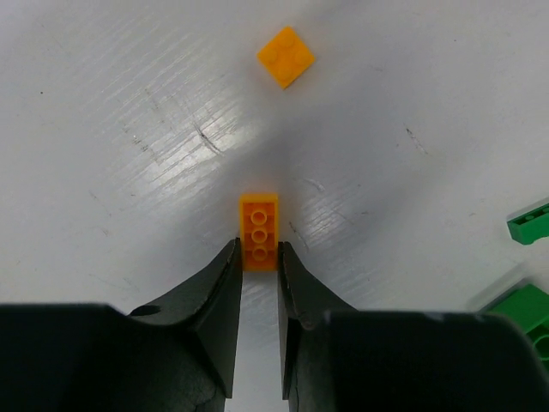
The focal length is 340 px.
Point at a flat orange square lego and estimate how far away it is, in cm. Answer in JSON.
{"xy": [286, 56], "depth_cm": 12.4}
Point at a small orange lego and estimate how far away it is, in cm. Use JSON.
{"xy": [258, 230], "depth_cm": 14.0}
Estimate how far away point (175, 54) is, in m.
0.130
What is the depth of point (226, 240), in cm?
15.1
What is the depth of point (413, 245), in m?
0.153
